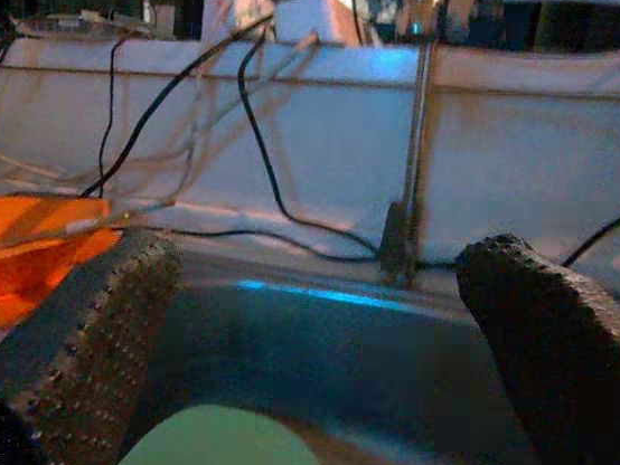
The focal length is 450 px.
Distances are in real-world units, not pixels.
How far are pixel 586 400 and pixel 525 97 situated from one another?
1.339 ft

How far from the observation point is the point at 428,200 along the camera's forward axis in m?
0.48

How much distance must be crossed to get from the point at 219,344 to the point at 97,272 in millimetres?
408

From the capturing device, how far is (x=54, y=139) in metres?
0.58

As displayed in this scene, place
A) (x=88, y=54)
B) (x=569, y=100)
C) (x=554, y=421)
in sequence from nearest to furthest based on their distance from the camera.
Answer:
1. (x=554, y=421)
2. (x=569, y=100)
3. (x=88, y=54)

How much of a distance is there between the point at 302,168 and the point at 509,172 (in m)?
0.21

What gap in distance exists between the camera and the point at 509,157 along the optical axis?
0.44 metres

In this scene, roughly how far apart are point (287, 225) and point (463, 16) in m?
0.34

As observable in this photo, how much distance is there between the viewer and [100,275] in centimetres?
7.2

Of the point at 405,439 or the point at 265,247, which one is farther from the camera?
the point at 265,247

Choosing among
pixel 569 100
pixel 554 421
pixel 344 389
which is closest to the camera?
pixel 554 421

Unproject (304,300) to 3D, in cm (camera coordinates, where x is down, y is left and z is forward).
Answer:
(6.7, 0.6, 45.4)

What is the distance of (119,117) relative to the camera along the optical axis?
0.54m

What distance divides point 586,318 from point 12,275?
1.391ft

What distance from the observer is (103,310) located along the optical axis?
0.07 m

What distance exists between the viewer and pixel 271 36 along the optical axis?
447 millimetres

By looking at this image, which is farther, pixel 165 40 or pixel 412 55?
pixel 165 40

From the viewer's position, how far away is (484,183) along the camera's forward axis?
457mm

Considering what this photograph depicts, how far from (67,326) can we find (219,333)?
16.26 inches

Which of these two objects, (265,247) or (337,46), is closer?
(337,46)

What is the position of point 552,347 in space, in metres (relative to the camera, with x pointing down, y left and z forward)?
(0.019, -0.039, 0.076)

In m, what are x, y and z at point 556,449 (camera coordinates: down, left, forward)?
(0.035, -0.039, 0.075)

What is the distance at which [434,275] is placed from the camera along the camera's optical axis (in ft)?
1.59
